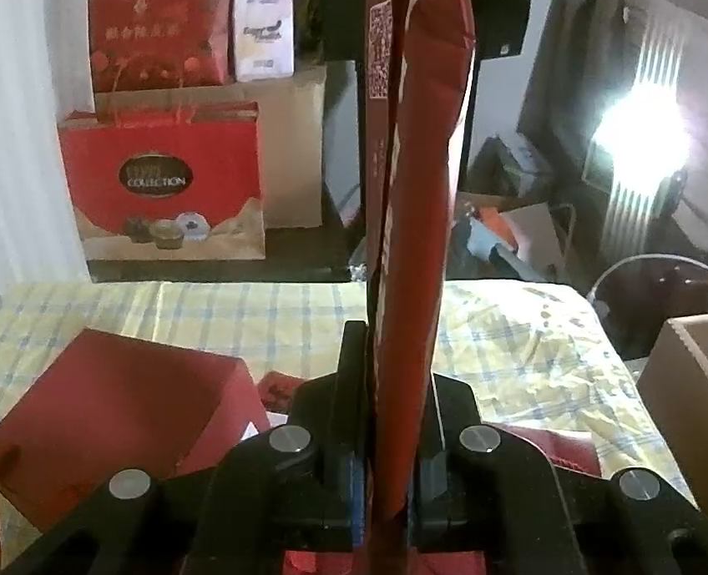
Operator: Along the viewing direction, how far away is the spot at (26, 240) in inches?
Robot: ~21.8 in
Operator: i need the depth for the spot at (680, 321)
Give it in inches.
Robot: ~15.6 in
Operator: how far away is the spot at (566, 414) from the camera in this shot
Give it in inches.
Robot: ~14.2 in
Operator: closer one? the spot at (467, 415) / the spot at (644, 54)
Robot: the spot at (467, 415)
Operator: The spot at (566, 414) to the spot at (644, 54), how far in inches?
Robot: ~31.0 in
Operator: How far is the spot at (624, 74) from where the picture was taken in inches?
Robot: ~32.9 in
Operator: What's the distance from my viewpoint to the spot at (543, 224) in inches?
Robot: ~34.2 in
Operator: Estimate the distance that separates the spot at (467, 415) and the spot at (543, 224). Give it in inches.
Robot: ~33.6 in
